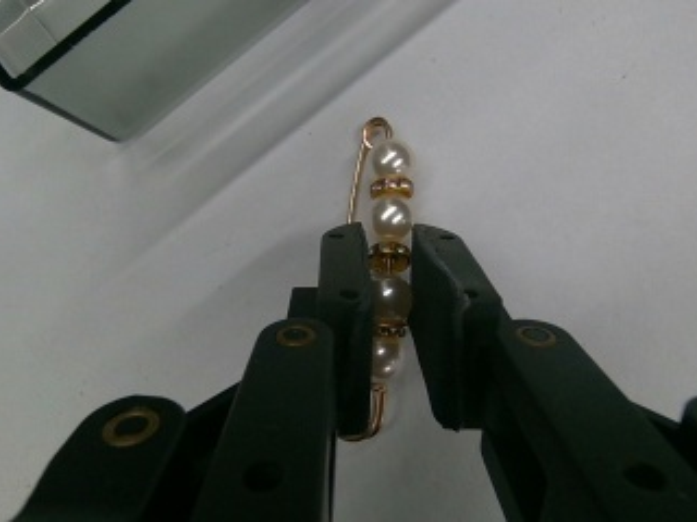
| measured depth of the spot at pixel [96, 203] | 5 inches |
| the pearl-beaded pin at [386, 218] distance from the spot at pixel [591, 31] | 3 inches |
